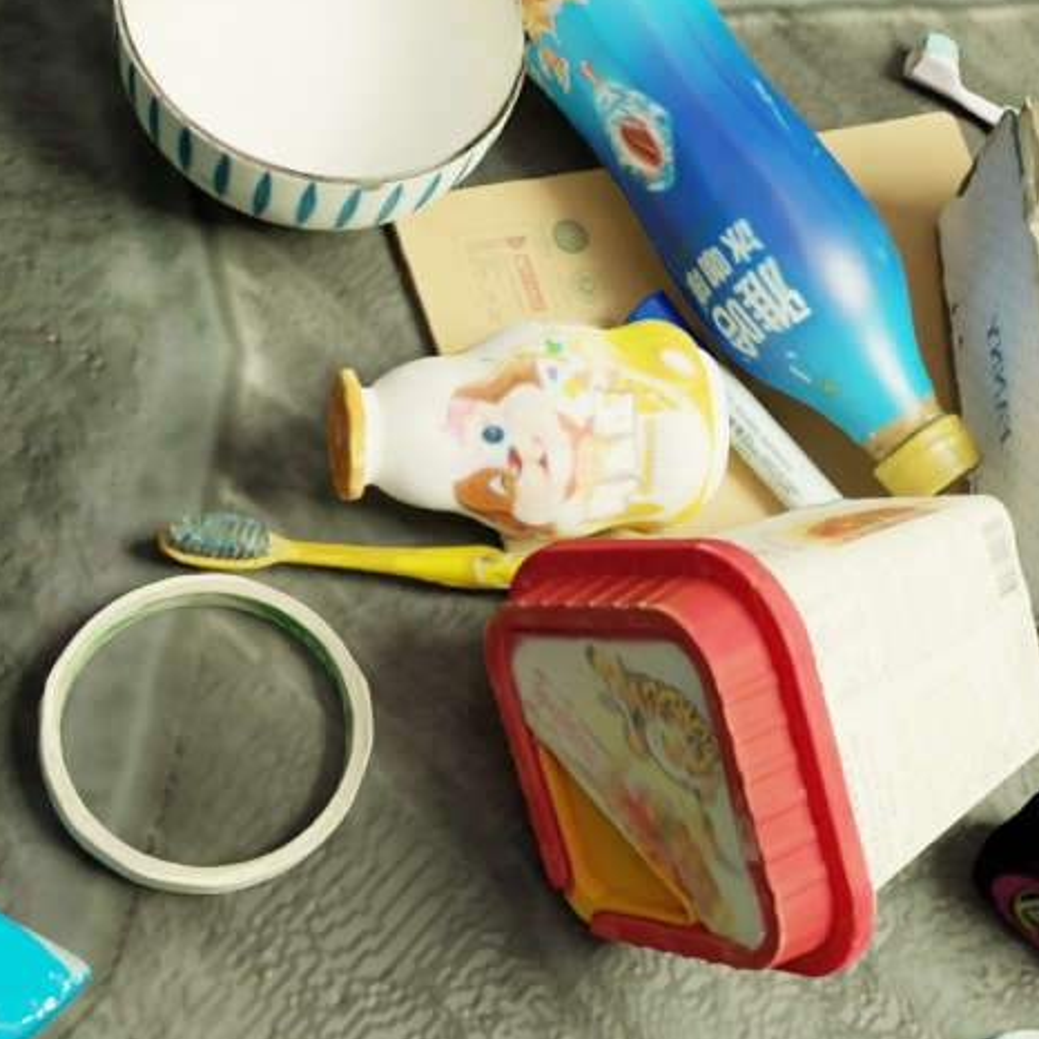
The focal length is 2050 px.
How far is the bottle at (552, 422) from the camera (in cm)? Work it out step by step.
Edge pixels: (329, 462), (726, 407)
Real size: about 11.4 cm
Size in pixels = sqrt((726 - 329)^2 + (462 - 407)^2) = 401 px
Depth = focal length * real size / size in pixels = 2050 * 11.4 / 401 = 58.3 cm
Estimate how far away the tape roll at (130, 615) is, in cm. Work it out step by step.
Edge pixels: (37, 732), (374, 732)
Real size: about 9.1 cm
Size in pixels = 374 - 37 = 337 px
Depth = focal length * real size / size in pixels = 2050 * 9.1 / 337 = 55.4 cm
